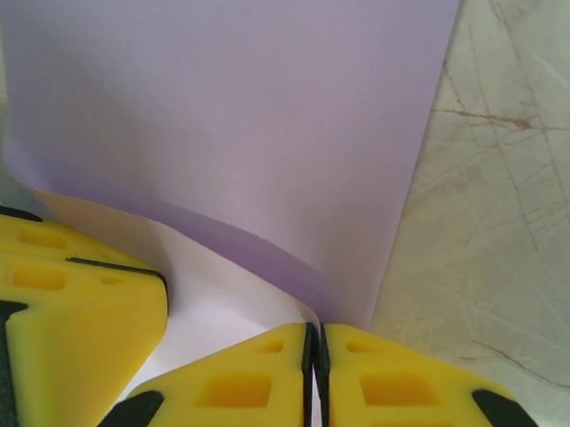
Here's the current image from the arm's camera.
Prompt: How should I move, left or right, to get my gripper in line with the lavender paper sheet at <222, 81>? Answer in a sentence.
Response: To bring the tool in line with the lavender paper sheet at <222, 81>, nudge it left.

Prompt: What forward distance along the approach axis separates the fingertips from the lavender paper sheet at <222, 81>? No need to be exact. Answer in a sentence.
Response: Along the gripper's pointing direction, the lavender paper sheet at <222, 81> lies ahead of the fingertips by 2 centimetres.

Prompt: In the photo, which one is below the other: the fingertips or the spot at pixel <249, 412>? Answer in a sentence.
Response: In the photo, the spot at pixel <249, 412> is below the fingertips.

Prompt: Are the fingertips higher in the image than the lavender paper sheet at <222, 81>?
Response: No.

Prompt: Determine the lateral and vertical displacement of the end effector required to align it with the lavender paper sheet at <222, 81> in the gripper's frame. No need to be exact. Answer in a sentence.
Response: Move the gripper 2 centimetres to the left and 5 centimetres up.

